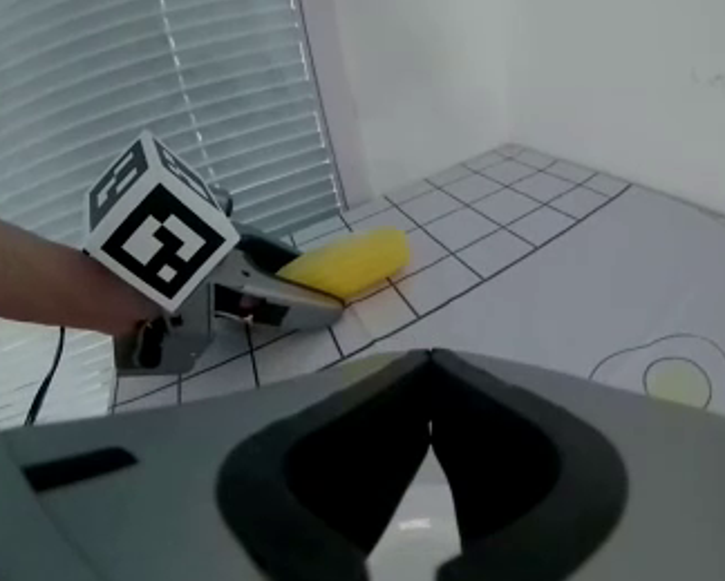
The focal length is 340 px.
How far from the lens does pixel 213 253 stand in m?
0.198

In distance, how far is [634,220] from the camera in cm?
27.3

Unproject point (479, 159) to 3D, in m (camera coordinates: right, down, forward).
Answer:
(0.175, -0.193, 0.459)

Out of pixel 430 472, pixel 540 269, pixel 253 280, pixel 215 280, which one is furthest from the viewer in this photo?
pixel 540 269

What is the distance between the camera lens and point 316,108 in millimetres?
374

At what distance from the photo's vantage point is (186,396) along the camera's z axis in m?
0.277

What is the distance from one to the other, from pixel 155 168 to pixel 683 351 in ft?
1.129

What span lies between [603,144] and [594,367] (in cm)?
30.9

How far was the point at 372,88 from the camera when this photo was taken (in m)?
0.365

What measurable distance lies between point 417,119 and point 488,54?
0.156 metres

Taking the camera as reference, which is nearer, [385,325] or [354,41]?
[385,325]

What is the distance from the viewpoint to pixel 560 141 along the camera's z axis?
39.0 centimetres

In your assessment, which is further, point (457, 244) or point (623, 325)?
point (457, 244)

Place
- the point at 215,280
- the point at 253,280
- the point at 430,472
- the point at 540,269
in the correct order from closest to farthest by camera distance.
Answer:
the point at 430,472, the point at 215,280, the point at 253,280, the point at 540,269

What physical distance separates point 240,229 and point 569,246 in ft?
0.993

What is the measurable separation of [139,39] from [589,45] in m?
0.524

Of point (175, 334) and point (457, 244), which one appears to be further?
point (457, 244)

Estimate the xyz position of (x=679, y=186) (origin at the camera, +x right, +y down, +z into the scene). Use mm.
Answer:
(351, -94, 263)

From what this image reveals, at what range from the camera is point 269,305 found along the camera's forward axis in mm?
253

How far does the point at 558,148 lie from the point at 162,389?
0.544 metres

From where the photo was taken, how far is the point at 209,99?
1.115ft

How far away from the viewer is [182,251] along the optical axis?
7.44 inches

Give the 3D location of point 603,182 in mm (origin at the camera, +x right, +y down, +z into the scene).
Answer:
(295, -120, 333)
